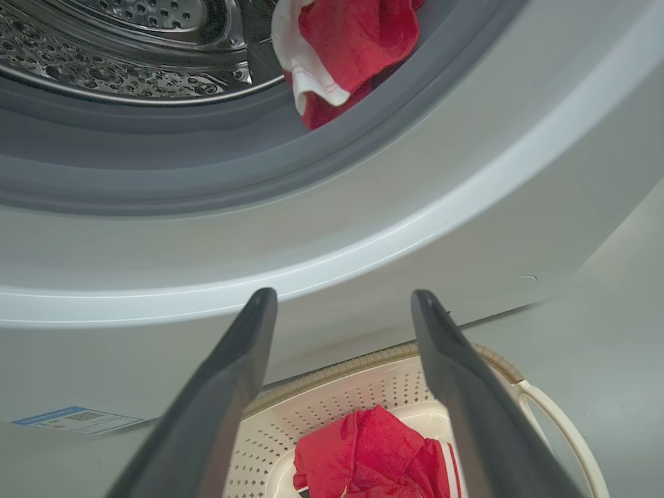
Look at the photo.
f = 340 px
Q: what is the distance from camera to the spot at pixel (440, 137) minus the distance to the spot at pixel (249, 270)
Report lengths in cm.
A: -4.8 centimetres
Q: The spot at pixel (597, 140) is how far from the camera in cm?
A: 17.0 centimetres
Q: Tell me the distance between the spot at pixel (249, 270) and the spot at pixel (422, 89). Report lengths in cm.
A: 14.4 centimetres
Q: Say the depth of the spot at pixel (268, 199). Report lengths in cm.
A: 17.1 centimetres
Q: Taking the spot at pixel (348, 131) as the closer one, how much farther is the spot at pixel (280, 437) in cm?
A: 14.0 centimetres
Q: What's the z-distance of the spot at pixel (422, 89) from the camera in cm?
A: 14.1 centimetres
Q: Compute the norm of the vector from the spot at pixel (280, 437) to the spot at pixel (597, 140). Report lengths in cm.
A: 31.9 centimetres
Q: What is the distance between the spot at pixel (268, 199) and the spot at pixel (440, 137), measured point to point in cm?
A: 9.3 centimetres
